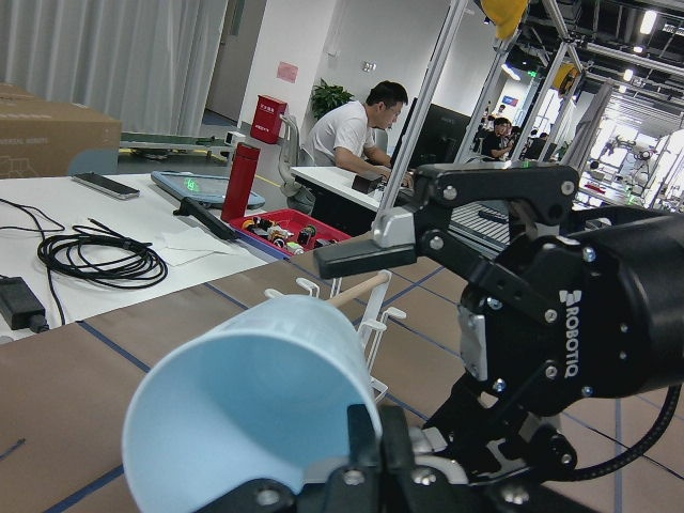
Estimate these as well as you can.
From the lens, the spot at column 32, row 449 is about 48 centimeters away.
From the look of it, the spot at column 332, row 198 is 230 centimeters from the camera.
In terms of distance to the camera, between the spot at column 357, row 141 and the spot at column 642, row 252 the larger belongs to the spot at column 357, row 141.
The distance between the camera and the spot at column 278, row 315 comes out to 18 centimeters.
